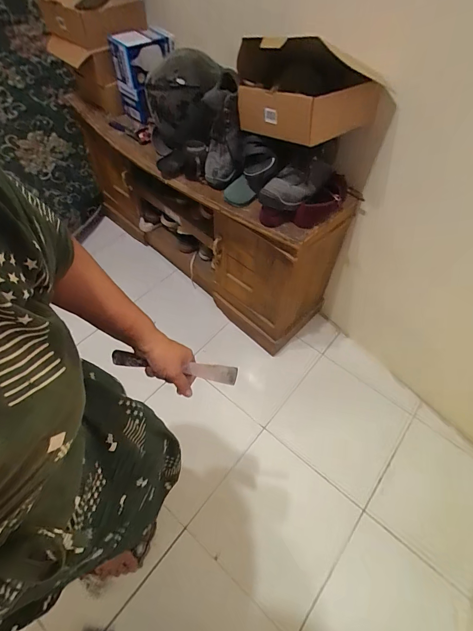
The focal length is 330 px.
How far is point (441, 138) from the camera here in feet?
2.503

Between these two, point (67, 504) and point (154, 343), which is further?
point (154, 343)

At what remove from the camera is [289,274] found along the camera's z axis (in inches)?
38.46

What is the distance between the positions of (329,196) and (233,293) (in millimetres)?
503

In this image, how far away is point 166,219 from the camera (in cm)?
130.2

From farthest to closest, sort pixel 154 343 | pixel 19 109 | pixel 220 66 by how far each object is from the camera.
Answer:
pixel 19 109
pixel 220 66
pixel 154 343

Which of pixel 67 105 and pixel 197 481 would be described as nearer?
pixel 197 481

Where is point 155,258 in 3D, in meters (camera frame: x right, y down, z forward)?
(-0.369, -0.261, 1.519)

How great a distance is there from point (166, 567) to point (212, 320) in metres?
0.855

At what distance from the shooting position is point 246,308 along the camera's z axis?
4.040 feet

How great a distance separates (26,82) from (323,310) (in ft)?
4.842

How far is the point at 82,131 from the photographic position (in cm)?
134.1

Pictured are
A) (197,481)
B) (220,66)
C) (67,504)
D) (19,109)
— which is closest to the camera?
(67,504)

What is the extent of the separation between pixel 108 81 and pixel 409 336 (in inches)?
53.77

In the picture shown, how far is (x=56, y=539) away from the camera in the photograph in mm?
246

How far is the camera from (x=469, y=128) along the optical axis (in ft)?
2.353

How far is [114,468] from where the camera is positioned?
0.544m

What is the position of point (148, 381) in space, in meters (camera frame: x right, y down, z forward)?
(-0.304, 0.226, 1.145)

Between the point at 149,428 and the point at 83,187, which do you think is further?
the point at 83,187

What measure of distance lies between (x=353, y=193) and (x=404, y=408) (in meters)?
0.754

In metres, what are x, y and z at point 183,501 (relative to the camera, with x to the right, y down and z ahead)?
(-0.167, 0.592, 1.058)

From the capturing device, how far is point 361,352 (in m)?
1.288

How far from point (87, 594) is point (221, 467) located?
1.537 feet
